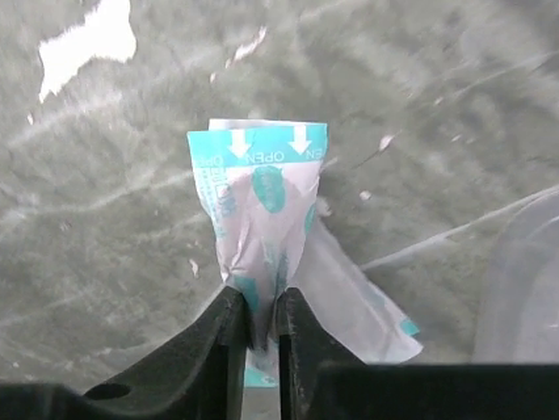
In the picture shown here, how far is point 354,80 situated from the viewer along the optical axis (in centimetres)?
15.0

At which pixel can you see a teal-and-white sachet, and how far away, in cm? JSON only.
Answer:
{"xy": [256, 204], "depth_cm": 12.0}

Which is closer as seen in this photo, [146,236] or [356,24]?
[356,24]

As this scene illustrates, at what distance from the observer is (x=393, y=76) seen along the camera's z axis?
0.488 feet

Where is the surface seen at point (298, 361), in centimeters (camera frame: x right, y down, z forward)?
(0.3, 2.6, 8.6)

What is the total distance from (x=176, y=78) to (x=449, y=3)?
0.079 m

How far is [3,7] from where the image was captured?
0.146 meters

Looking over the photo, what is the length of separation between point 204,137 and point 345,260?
0.244 feet

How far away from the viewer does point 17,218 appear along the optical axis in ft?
0.556

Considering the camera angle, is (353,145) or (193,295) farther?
(193,295)

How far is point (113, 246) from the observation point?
172 millimetres

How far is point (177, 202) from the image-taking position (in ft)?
0.542

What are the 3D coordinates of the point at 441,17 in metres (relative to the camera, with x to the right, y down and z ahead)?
(0.044, -0.053, 0.143)

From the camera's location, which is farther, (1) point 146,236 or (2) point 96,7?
(1) point 146,236

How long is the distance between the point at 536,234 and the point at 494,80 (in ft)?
0.172

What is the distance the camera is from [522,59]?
5.73 inches

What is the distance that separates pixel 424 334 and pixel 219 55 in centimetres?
11.5

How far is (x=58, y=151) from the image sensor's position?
6.32 inches
